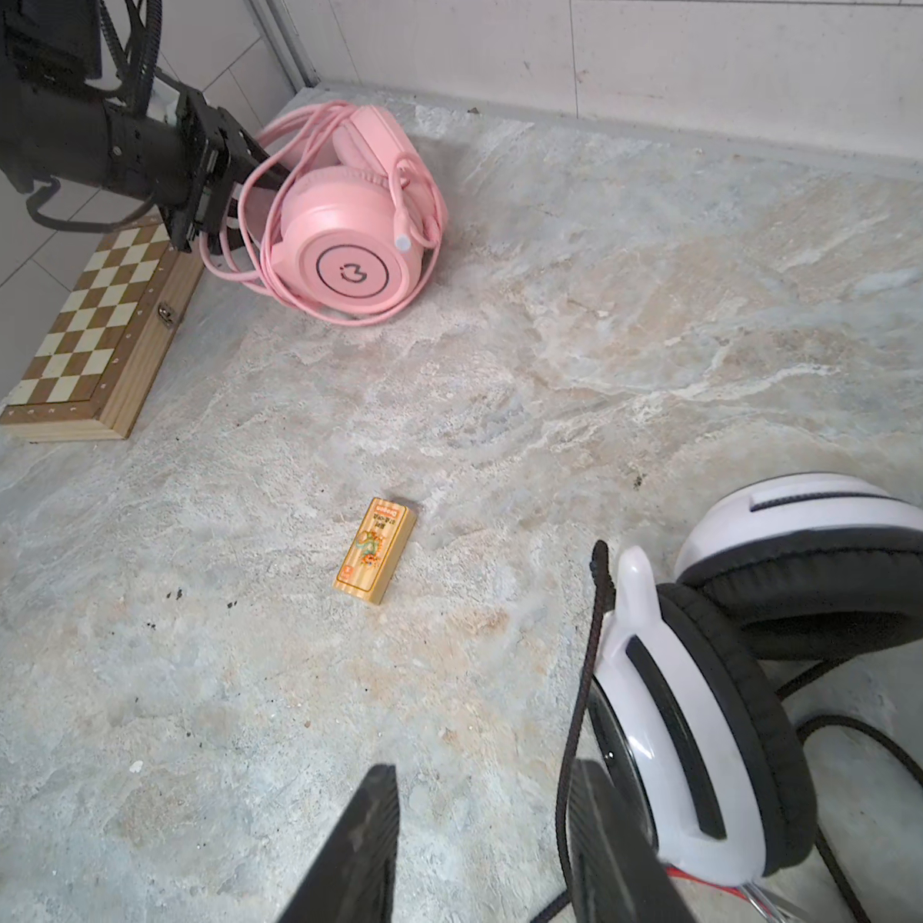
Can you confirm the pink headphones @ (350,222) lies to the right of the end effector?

no

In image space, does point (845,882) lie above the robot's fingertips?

No.

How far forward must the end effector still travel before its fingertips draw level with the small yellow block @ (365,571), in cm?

20.4 centimetres from the fingertips.

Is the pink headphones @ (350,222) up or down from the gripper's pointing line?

Go up.

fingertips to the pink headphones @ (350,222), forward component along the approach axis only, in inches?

The pink headphones @ (350,222) is 13.5 inches ahead.

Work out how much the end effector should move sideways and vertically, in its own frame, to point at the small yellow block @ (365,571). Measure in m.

You'd move 0.067 metres left and 0.095 metres down.

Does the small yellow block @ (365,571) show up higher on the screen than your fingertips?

Yes.

